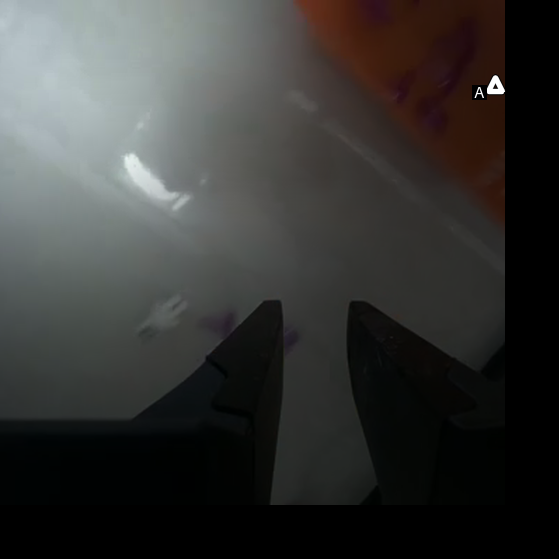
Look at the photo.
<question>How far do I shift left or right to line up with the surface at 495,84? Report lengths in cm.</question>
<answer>10.9 to the right</answer>
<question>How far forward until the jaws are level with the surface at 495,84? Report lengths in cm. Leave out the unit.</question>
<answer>17.6</answer>
